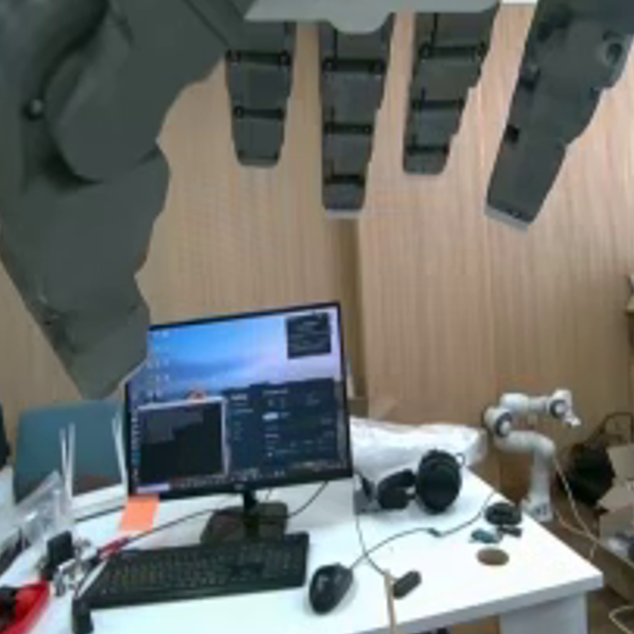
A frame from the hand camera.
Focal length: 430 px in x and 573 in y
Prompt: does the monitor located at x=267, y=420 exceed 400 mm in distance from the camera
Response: Yes.

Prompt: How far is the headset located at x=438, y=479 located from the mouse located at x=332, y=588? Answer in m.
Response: 0.373 m.

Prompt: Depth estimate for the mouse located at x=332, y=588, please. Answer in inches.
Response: 29.0 in.

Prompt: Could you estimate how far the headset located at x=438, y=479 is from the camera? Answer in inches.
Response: 39.2 in.

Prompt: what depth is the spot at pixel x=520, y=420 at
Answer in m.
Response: 2.762 m.

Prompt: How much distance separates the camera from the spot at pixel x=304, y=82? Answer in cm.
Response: 286.5 cm.

